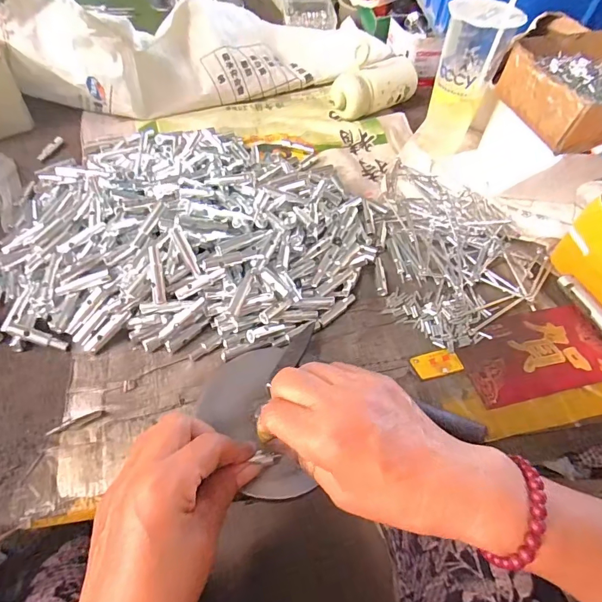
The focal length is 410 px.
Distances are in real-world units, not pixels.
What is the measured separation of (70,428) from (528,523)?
0.325m

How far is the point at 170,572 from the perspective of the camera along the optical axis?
223 mm

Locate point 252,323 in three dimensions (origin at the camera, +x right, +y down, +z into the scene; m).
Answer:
(-0.048, 0.022, 0.402)

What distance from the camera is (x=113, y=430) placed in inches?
13.00

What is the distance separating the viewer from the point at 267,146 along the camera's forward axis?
605 mm

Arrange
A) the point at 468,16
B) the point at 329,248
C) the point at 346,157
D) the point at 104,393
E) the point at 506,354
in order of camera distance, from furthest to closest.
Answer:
the point at 346,157 > the point at 468,16 > the point at 329,248 > the point at 506,354 > the point at 104,393

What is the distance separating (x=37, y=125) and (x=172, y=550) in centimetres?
67.7

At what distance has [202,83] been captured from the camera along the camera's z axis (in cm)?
64.1

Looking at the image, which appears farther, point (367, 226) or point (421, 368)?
point (367, 226)

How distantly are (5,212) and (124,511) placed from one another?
43.0 cm

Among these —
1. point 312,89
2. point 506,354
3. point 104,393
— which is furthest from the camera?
point 312,89

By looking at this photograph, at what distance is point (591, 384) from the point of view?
1.224ft

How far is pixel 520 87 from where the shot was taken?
19.25 inches

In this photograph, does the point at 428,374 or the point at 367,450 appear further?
the point at 428,374

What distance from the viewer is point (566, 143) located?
0.450 metres

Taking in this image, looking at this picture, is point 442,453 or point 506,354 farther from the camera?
point 506,354

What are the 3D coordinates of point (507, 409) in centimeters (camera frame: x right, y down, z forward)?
(17.9, 9.4, 35.3)

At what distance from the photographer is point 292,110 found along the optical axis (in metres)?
0.666

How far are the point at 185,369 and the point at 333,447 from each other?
18.7 cm

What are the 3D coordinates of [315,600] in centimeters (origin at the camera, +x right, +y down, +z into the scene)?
(2.6, 53.6, 73.0)

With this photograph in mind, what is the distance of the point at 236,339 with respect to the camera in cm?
38.4

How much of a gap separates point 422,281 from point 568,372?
0.160 meters

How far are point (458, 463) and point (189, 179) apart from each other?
1.240 feet
